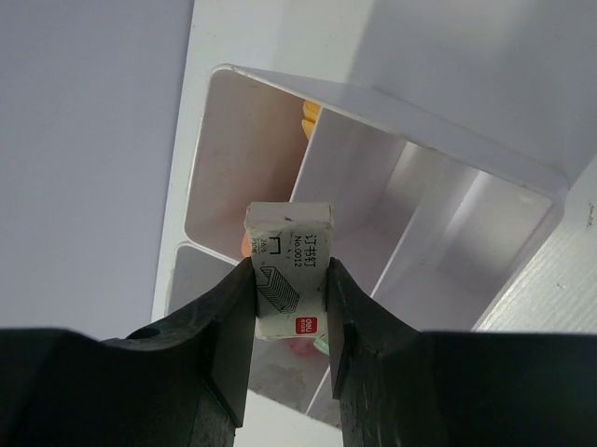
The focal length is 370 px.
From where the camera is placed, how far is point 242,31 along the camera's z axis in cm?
31.8

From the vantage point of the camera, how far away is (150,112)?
0.375 metres

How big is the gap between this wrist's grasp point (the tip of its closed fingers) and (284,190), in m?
0.107

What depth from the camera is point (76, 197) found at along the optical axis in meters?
0.363

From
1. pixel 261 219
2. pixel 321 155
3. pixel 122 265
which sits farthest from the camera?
pixel 122 265

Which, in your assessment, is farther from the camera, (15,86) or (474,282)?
(15,86)

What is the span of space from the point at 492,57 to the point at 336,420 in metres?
0.217

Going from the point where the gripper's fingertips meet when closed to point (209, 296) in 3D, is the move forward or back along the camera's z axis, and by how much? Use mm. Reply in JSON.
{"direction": "back", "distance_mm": 48}

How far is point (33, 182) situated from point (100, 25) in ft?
0.492

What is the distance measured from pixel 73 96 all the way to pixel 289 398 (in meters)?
0.304

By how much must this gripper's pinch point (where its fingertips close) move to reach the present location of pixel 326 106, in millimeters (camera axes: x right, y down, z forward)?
(14, -66, 2)

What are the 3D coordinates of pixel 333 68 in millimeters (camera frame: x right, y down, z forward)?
(20, -114, 273)

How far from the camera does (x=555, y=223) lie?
205mm

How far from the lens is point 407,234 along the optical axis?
0.550ft

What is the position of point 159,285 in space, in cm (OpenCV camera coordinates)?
(-20.6, 9.0, 50.9)

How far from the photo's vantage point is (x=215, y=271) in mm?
241

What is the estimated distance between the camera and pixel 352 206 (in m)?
0.233

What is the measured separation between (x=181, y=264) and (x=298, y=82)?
0.401 ft

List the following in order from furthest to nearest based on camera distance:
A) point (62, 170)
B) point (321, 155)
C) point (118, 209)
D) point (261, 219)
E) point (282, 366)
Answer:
point (118, 209)
point (62, 170)
point (282, 366)
point (321, 155)
point (261, 219)

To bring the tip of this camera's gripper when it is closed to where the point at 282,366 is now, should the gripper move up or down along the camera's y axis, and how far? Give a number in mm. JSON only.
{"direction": "down", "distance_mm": 86}

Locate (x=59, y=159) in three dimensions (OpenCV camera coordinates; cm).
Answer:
(-22.6, -5.6, 33.1)

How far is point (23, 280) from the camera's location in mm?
366

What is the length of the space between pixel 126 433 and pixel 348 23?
27.6 cm

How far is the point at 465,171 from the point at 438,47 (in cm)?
8.0

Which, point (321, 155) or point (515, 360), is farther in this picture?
point (321, 155)

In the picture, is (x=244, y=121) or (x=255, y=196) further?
(x=255, y=196)

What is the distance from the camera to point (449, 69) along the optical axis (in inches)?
8.83
